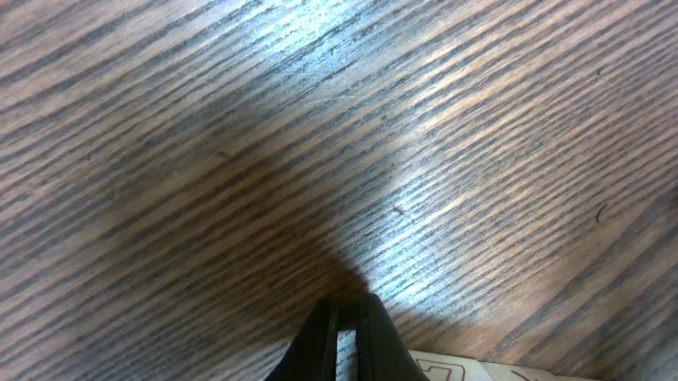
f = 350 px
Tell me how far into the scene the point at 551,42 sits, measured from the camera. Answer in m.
approx. 0.090 meters
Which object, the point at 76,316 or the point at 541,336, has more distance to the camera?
the point at 541,336
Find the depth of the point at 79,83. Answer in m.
approx. 0.076 meters
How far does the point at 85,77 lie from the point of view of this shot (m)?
approx. 0.076 meters
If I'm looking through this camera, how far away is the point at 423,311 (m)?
approx. 0.101 meters
